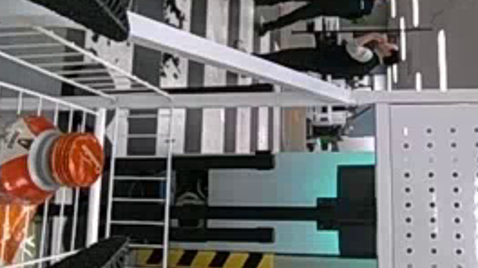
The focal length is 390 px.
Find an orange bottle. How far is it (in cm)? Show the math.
Pixel: (20, 160)
Opposite edges: (29, 116), (29, 203)
Size in the image = 203 − 116 = 87 px
True size ≈ 6.0 cm
Depth = focal length × true size / size in the image = 390 × 6.0 / 87 = 26.9 cm
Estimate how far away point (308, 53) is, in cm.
409.1
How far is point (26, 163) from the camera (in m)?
0.256
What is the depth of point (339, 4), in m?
4.867
